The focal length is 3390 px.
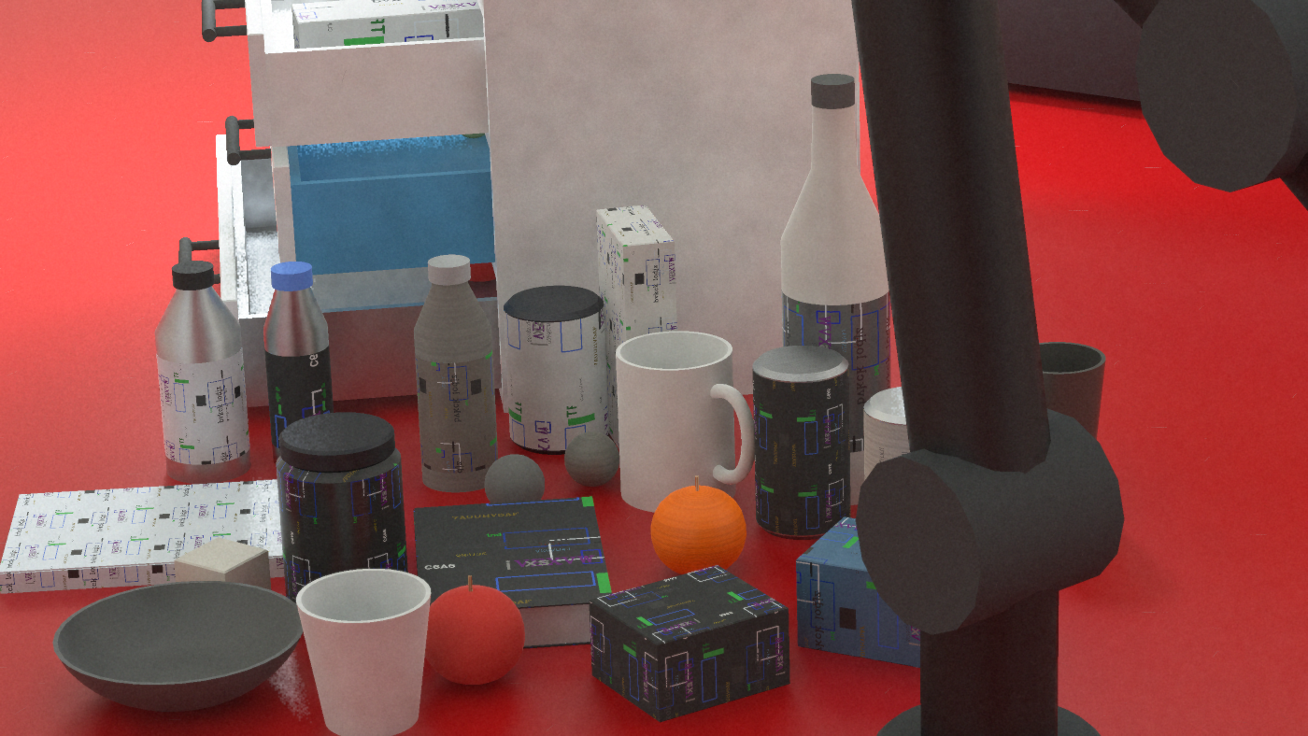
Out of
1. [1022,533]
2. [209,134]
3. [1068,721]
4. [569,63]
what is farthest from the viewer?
[209,134]

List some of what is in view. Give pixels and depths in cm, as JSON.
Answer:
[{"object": "bottle", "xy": [202, 381], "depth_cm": 244.7}, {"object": "bowl", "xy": [179, 644], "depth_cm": 219.0}]

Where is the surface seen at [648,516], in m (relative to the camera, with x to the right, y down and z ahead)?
(-0.004, 0.104, 2.389)

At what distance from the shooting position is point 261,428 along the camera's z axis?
8.459ft

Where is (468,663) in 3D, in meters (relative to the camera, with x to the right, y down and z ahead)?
(-0.115, 0.184, 2.106)

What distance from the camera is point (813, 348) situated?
2.344m

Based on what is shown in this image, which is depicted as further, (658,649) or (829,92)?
(829,92)

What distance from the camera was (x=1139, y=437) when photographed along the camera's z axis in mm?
2501

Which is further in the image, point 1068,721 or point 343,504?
point 343,504

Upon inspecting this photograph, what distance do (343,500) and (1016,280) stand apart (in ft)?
1.750

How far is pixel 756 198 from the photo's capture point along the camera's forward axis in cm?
256.1

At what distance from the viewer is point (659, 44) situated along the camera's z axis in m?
2.511

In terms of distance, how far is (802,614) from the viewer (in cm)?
216.4

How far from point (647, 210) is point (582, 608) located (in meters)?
0.414

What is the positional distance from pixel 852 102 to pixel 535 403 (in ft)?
1.140

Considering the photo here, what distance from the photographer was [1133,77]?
329.0cm

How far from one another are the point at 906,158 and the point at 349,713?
50.8 centimetres

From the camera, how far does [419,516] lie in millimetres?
2323
